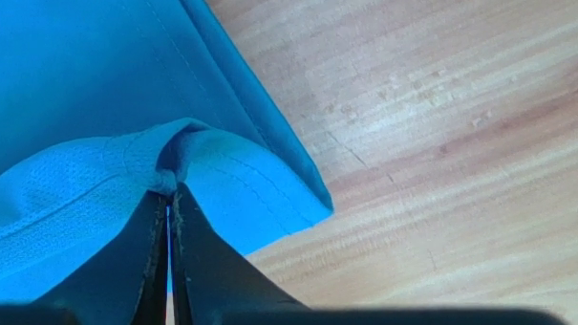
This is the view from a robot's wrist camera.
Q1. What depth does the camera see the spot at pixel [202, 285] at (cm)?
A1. 8.6 cm.

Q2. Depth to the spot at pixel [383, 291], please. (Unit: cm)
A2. 24.5 cm.

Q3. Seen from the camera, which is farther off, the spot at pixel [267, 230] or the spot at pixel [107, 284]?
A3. The spot at pixel [267, 230].

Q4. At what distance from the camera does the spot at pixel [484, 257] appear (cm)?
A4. 24.5 cm.

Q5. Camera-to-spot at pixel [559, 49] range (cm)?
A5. 21.9 cm.

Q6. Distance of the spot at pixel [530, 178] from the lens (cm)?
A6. 23.5 cm.

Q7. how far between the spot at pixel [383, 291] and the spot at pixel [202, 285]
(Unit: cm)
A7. 16.9 cm.

